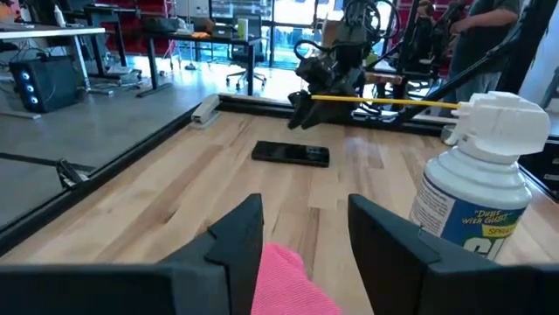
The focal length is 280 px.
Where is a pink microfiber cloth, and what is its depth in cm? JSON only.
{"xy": [288, 294], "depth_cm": 24.2}
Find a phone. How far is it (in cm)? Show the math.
Pixel: (280, 152)
Endpoints: (254, 149), (328, 157)
Size in the image = √((328 − 254)² + (157 − 149)²) = 74 px
Actual size ≈ 14.8 cm
Distance from the camera = focal length × actual size ÷ size in the image = 280 × 14.8 ÷ 74 = 56.0 cm
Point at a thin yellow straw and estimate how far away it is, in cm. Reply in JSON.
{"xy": [320, 97], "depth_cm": 53.5}
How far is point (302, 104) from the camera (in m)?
0.584
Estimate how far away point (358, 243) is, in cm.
9.2
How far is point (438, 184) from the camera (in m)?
0.190
